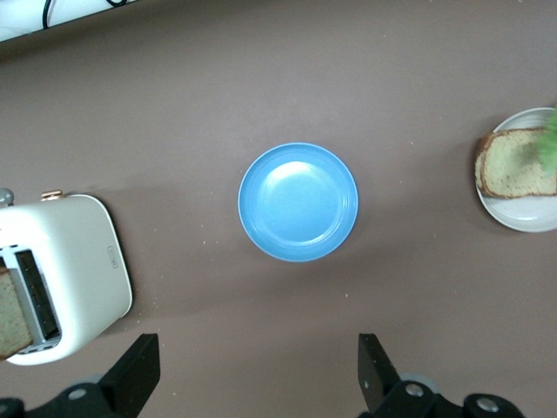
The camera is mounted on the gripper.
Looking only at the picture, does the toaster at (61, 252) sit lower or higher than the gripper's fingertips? higher
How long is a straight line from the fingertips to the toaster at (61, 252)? 16.2 inches
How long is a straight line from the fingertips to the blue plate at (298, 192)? 16.6 inches
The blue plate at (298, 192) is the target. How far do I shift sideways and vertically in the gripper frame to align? right by 1.6 inches; up by 2.4 inches
